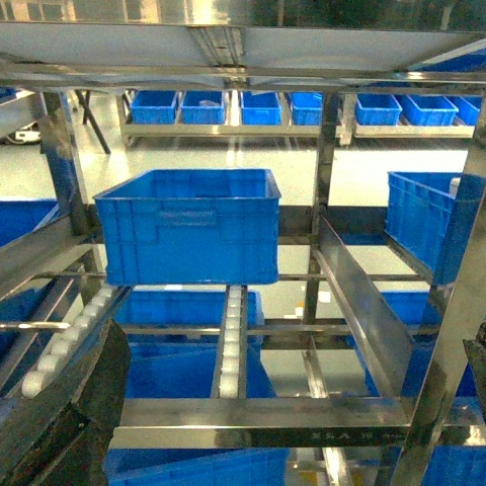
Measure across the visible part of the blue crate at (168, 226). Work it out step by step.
True size ≈ 30.0 cm
Endpoints: (104, 227), (278, 226)
Size in the image = √((278 − 104)² + (227 − 226)²) = 174 px
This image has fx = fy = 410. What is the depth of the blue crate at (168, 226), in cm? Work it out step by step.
Depth = focal length × true size / size in the image = 410 × 30.0 / 174 = 70.7 cm
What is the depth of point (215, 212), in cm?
69.5
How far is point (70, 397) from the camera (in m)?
0.078
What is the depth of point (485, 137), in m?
0.294
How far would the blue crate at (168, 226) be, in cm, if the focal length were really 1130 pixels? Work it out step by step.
Depth = focal length × true size / size in the image = 1130 × 30.0 / 174 = 194.8 cm
